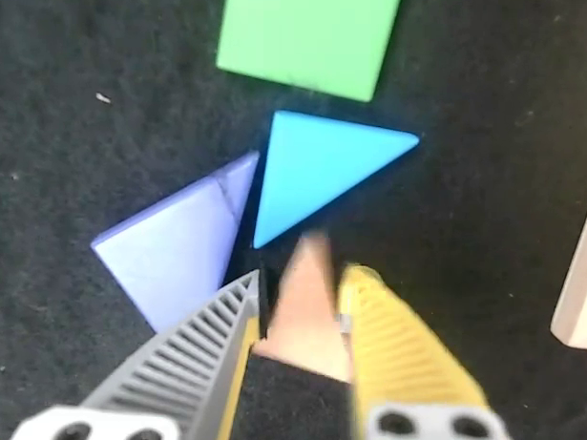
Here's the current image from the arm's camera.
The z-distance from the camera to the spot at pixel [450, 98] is 10 cm.
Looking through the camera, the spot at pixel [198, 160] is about 11 cm away.
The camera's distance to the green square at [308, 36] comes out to 9 cm.
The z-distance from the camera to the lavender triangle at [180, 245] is 10 cm.
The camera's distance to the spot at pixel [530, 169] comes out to 11 cm.
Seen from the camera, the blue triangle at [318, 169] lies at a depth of 10 cm.
